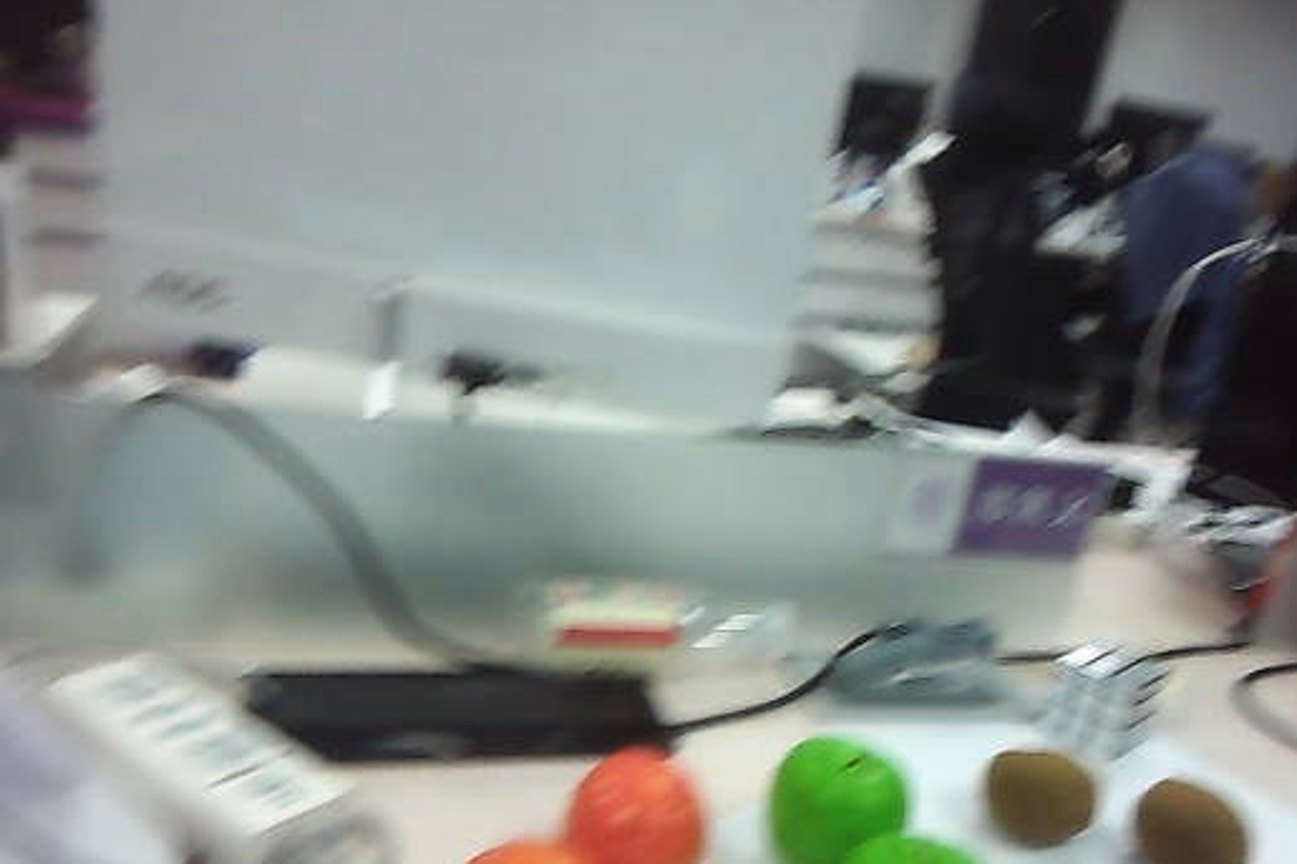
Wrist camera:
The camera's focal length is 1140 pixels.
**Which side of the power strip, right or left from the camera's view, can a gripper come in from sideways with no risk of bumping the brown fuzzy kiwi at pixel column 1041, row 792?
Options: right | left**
left

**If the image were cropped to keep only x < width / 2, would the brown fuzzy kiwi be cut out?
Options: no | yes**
yes

